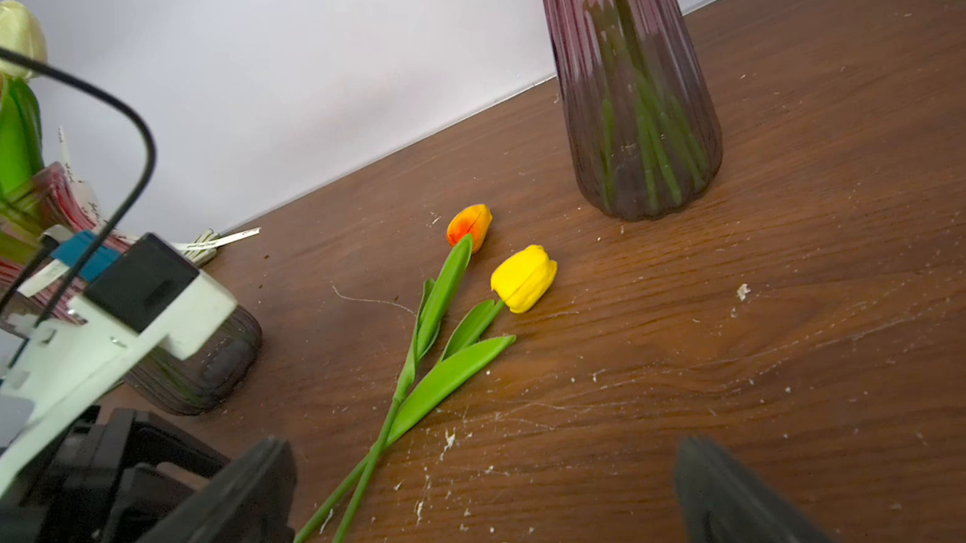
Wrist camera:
quick check: the cream tulip at x=4, y=25 left or right of the tool tip Answer: Left
quick check: the yellow tulip at x=523, y=277 left or right of the tool tip Answer: Right
How far is the cream tulip at x=4, y=25 beyond where the jaws currently end, along the gripper axis? Answer: Roughly 23.1cm
Measured only along the gripper's pointing direction, how far away from the fingertips is the yellow tulip at x=523, y=277? Answer: Roughly 17.4cm
